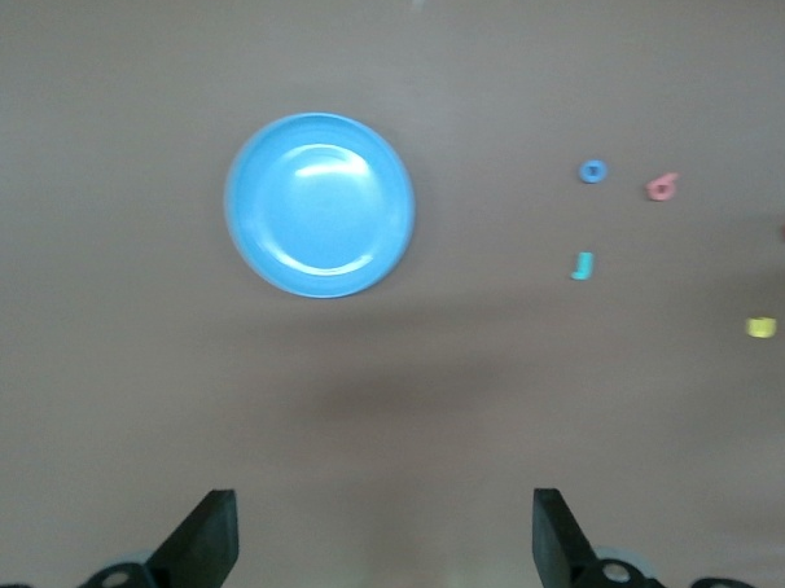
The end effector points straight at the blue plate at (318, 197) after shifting ten centimetres left and fifteen centimetres up.
